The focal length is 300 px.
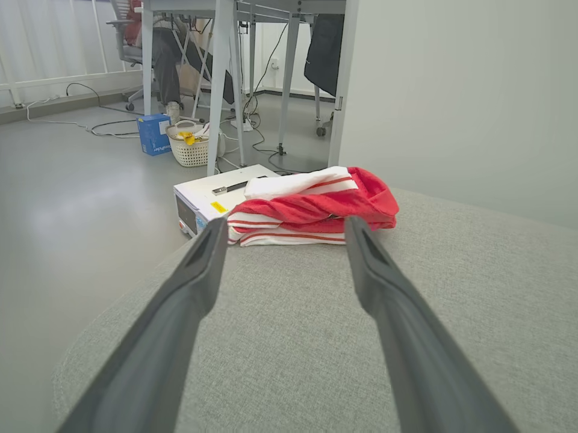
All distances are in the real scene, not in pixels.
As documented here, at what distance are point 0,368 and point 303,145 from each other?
149.7cm

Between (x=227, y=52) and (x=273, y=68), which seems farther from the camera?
(x=273, y=68)

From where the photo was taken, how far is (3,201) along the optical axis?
1.01m

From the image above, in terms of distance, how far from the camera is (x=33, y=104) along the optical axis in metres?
1.88

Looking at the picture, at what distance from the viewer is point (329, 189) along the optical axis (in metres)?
0.30

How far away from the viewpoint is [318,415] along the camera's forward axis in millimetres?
193

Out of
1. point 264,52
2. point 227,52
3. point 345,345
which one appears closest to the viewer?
point 345,345

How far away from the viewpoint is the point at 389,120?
0.66 meters

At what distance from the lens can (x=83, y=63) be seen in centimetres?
211.1

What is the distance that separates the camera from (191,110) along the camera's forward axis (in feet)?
7.07

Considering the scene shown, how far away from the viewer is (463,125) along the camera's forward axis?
1.929ft

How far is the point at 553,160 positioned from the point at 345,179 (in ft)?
1.63

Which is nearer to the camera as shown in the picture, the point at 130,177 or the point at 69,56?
the point at 130,177

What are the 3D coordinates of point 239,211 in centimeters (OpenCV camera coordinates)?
(-5.6, -0.5, 32.7)

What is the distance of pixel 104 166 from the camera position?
1320mm

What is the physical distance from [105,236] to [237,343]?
2.816 feet

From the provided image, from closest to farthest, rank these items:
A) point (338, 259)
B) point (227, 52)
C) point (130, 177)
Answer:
point (338, 259), point (227, 52), point (130, 177)

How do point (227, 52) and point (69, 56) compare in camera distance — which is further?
point (69, 56)

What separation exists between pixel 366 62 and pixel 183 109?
189.0cm

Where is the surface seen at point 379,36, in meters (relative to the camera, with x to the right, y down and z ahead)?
(0.184, -0.368, 0.589)

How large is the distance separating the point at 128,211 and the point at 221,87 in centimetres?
55.1

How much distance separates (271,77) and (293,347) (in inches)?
117.24

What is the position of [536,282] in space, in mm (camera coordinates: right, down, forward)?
(244, 65, 295)
